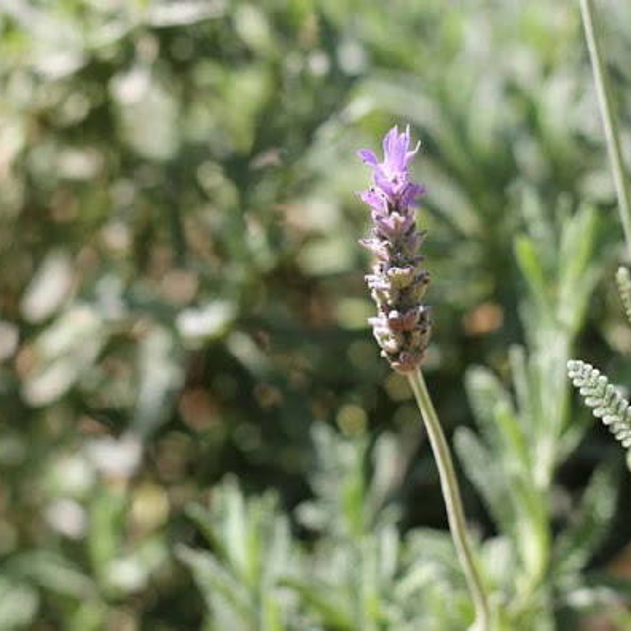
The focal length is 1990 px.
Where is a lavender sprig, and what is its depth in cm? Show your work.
Location: (397, 255)
Edges: (391, 131), (403, 373)
Apparent span = sqrt((403 - 391)^2 + (373 - 131)^2) = 242 px
True span ≈ 4.3 cm
Depth = focal length * true span / apparent span = 1990 * 4.3 / 242 = 35.4 cm
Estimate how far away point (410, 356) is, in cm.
35.5
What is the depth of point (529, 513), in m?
0.471
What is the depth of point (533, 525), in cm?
47.3
